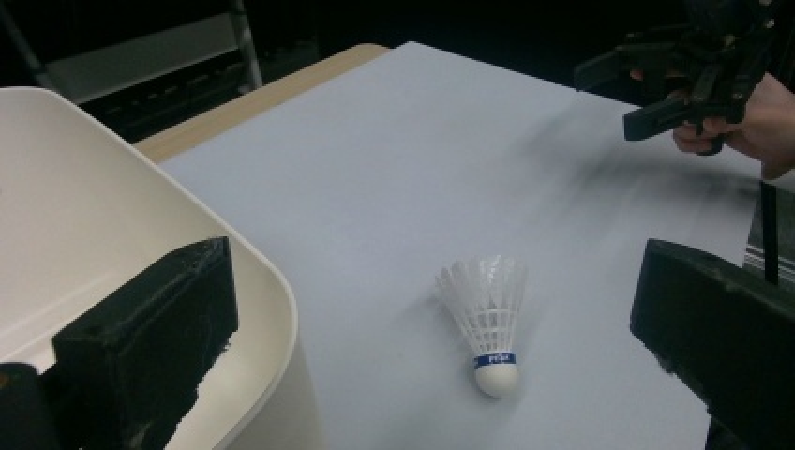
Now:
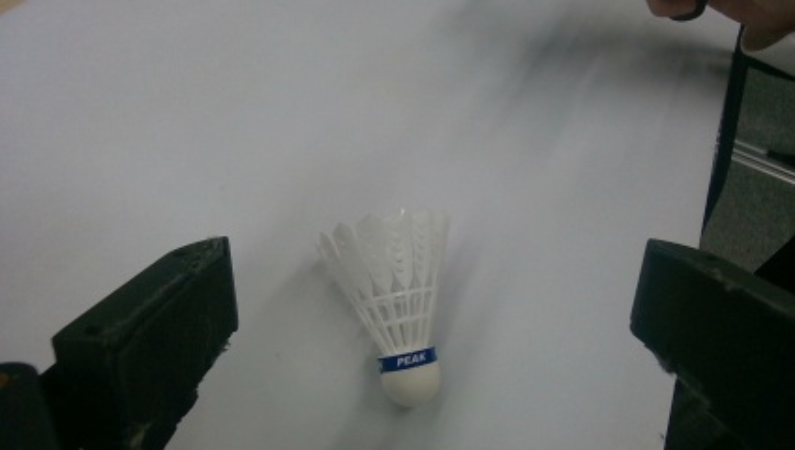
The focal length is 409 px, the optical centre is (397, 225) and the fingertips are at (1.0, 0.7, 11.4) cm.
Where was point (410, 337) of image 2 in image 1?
[499, 343]
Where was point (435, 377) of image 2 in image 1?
[516, 374]
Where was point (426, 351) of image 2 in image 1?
[510, 354]
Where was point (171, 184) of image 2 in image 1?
[334, 240]
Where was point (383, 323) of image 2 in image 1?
[480, 331]
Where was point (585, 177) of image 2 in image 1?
[630, 258]
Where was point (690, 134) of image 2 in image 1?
[719, 236]
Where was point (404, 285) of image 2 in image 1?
[496, 305]
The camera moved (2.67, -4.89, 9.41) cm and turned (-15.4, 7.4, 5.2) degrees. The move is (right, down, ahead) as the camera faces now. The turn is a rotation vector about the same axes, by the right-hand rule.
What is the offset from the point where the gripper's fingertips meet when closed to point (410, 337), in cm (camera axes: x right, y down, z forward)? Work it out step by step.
Same point in image 1: (499, 343)
Lens distortion: small
With the camera's turn undone = (499, 343) rotated by (15.4, -7.4, -5.2) degrees = (446, 222)
Shift in y = 222 - 337 = -115 px
Pixels from centre = 222 - 225 = -3 px
Depth = (focal length · move down - pixels from centre · move ahead) / shift = (409 · (-4.89) - (-3) · 9.41) / (-115) = (-2000.01 - (-28.23)) / (-115) = -1971.78 / (-115) = 17.1 cm
Right of the camera = (x - centre x) · depth / focal length = (410 - 397) · 17.1 / 409 = 0.5 cm
Down from the camera = (y - centre y) · depth / focal length = (337 - 225) · 17.1 / 409 = 4.7 cm
Offset = (right, down, depth) - fingertips = (0.5, 4.7, 17.1) - (1.0, 0.7, 11.4) = (-0.5, 4.0, 5.7) cm
If I closed now, would that point be between the fingertips? no
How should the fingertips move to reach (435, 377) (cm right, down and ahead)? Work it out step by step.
Same point in image 1: (516, 374)
Lens distortion: small
With the camera's turn undone = (516, 374) rotated by (15.4, -7.4, -5.2) degrees = (463, 248)
Shift in y = 248 - 377 = -129 px
Pixels from centre = 248 - 225 = 23 px
Depth = (focal length · move down - pixels from centre · move ahead) / shift = (409 · (-4.89) - 23 · 9.41) / (-129) = (-2000.01 - 216.43) / (-129) = -2216.44 / (-129) = 17.2 cm
Right of the camera = (x - centre x) · depth / focal length = (435 - 397) · 17.2 / 409 = 1.6 cm
Down from the camera = (y - centre y) · depth / focal length = (377 - 225) · 17.2 / 409 = 6.4 cm
Offset = (right, down, depth) - fingertips = (1.6, 6.4, 17.2) - (1.0, 0.7, 11.4) = (0.6, 5.7, 5.8) cm
If I closed now, would that point be between the fingertips? no
